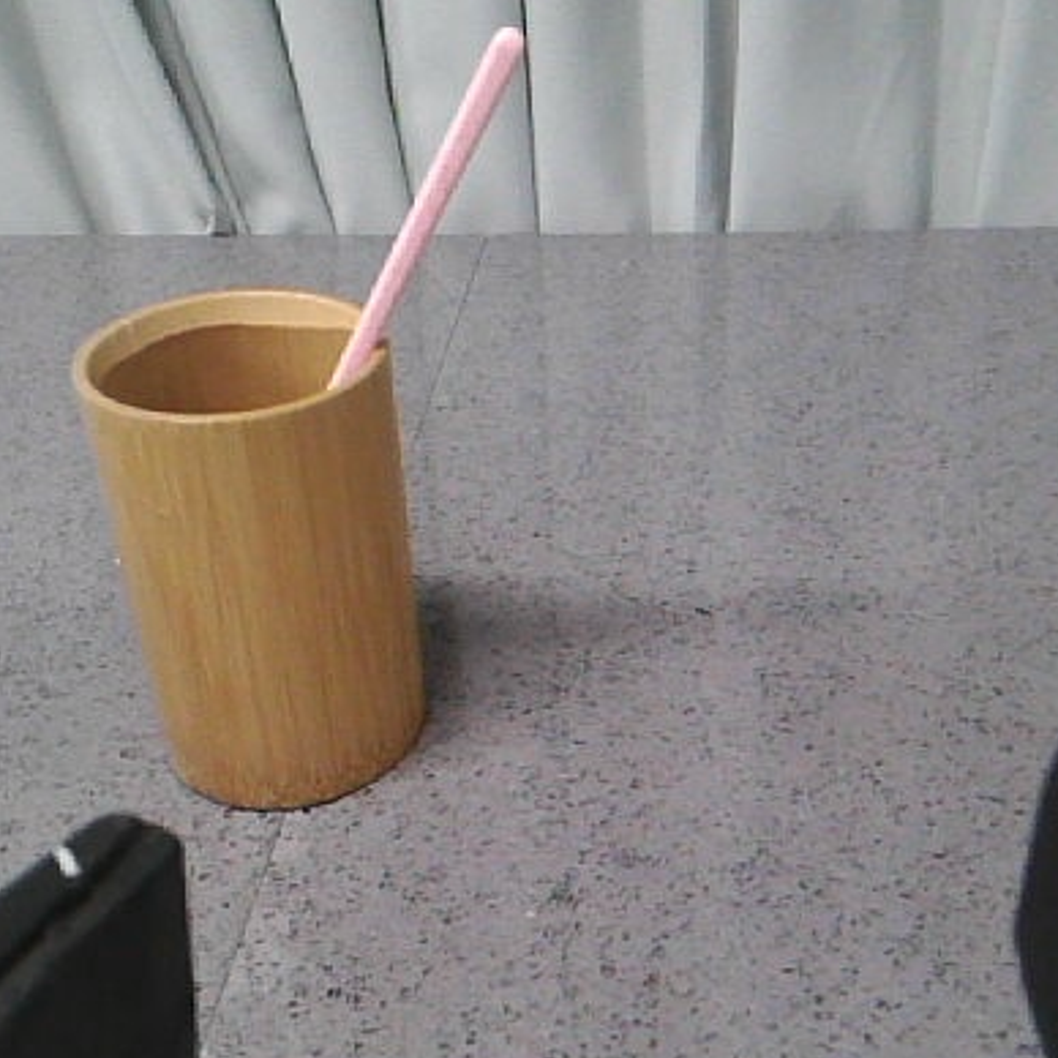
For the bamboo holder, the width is 0.08 metres.
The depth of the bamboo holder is 0.35 metres.
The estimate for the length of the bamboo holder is 0.15 metres.
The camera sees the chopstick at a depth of 0.34 metres.
